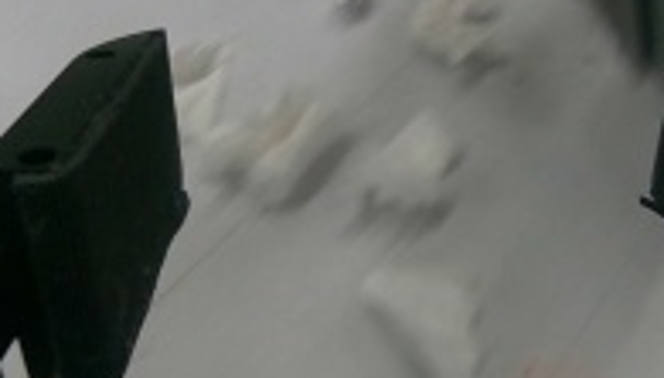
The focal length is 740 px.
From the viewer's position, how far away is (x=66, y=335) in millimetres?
83

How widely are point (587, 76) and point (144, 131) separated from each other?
0.176 metres

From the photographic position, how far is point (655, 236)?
199 mm

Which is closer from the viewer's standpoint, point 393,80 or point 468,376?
point 468,376

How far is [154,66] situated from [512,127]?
0.146 metres

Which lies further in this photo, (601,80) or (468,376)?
(601,80)

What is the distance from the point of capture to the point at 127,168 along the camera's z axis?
0.092m

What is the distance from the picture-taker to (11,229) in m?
0.080

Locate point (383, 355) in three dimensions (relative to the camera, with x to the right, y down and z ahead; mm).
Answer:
(13, 42, 187)

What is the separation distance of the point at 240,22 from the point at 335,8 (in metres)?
0.034

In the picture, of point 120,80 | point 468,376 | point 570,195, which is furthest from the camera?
point 570,195

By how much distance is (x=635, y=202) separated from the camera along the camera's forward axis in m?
0.206

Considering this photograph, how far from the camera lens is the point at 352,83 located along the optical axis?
240mm

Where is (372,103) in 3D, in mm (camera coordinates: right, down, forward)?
(13, -27, 234)

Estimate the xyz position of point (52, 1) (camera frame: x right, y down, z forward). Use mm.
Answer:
(-102, -69, 274)

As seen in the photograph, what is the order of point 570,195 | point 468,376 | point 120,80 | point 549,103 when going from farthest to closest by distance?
point 549,103
point 570,195
point 468,376
point 120,80

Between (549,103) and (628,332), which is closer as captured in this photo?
(628,332)

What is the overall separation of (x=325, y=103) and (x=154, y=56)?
123 mm

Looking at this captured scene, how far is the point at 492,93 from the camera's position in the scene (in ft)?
0.765

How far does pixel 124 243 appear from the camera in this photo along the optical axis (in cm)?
9.0

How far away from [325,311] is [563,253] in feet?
0.218

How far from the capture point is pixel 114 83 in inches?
3.70
